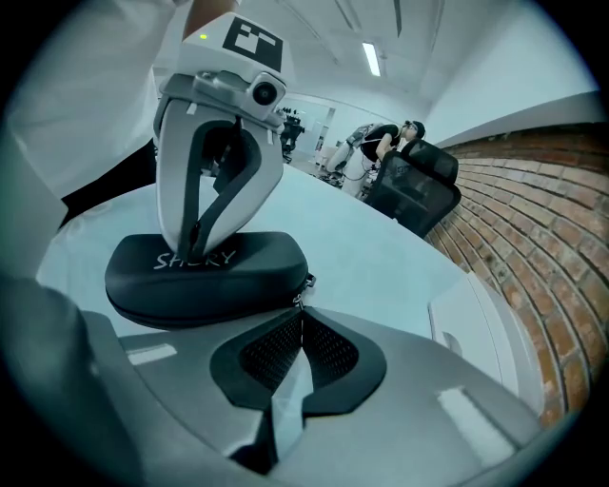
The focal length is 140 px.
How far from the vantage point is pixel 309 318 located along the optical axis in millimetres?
77

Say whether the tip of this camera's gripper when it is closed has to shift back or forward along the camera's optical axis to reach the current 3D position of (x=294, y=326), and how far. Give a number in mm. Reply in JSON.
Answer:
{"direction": "back", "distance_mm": 30}

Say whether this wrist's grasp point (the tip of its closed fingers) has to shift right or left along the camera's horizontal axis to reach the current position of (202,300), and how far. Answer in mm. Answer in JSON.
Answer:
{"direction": "left", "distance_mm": 51}

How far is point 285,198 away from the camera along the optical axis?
11.20 inches

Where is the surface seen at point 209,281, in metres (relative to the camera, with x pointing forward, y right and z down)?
(0.069, -0.052, 0.023)

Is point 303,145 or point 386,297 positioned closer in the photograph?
point 386,297

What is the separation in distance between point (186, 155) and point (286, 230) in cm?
15.0

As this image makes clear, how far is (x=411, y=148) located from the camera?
635 mm

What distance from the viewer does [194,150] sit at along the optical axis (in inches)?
3.00

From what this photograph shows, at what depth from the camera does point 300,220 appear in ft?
0.785

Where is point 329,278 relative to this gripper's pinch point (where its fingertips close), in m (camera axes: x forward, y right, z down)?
(0.059, 0.035, -0.006)

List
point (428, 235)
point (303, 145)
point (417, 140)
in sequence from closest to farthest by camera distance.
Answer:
point (417, 140), point (428, 235), point (303, 145)

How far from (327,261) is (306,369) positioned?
12.4 cm

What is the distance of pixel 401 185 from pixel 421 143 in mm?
278

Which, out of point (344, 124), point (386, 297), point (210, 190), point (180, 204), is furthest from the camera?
point (344, 124)

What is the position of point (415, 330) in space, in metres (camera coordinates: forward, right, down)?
(0.135, 0.136, 0.114)

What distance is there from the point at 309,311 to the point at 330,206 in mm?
268

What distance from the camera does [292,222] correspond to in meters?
0.228

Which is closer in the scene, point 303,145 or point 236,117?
point 236,117

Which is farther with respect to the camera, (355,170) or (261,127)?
(355,170)

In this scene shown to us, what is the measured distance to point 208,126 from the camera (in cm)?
8.4

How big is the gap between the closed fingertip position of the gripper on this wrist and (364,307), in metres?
0.088

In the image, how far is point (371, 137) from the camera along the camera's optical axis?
3.531ft

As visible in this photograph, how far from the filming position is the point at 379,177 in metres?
0.781

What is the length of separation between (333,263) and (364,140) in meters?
1.425

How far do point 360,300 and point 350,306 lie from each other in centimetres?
1.7

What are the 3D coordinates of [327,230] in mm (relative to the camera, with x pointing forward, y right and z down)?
(241, 38, -13)
